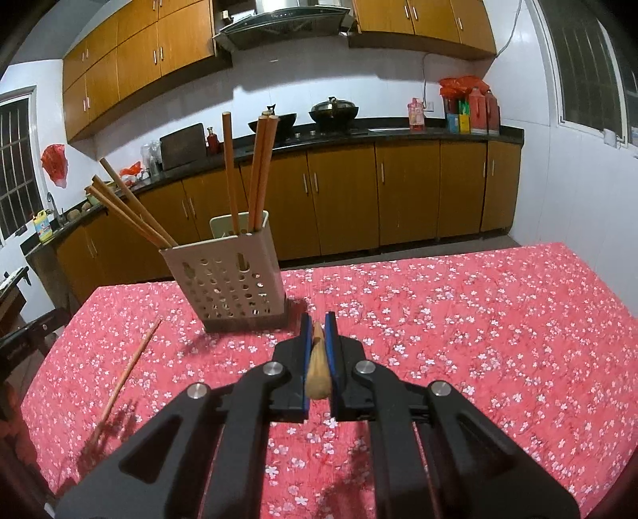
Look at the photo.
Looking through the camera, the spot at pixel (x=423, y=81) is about 1.44m away.
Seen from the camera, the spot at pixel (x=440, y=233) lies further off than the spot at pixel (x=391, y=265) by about 1.12m.
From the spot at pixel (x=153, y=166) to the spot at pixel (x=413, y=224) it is 2.06m.
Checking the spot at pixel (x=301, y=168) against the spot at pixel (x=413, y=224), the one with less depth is the spot at pixel (x=301, y=168).
